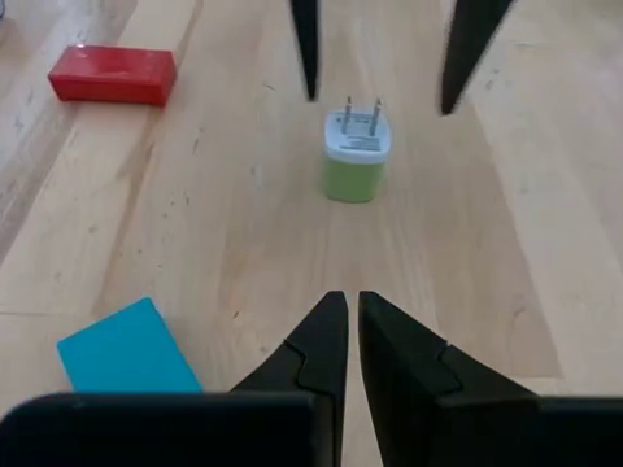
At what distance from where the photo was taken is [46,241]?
19.0 centimetres

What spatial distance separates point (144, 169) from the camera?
0.718 feet

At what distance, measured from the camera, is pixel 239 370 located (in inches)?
6.38

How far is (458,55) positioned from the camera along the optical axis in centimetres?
17.0

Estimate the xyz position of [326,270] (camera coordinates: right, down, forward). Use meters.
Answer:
(0.007, 0.017, 0.190)

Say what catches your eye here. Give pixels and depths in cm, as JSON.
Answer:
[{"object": "green plug adapter", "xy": [356, 155], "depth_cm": 18.9}]

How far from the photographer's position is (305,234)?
20.1 centimetres

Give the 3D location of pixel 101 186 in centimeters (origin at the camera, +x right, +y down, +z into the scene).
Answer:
(-10.5, -2.4, 21.0)

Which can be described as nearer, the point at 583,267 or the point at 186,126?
the point at 583,267

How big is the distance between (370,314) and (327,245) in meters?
0.11

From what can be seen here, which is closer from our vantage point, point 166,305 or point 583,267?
point 166,305

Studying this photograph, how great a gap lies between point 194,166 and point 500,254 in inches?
6.28

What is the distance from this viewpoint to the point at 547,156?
0.799ft

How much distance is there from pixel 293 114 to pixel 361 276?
114 millimetres

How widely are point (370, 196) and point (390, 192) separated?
14mm

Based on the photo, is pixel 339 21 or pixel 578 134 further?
pixel 339 21

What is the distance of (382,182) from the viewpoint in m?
0.22

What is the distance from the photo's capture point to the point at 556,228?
213 millimetres
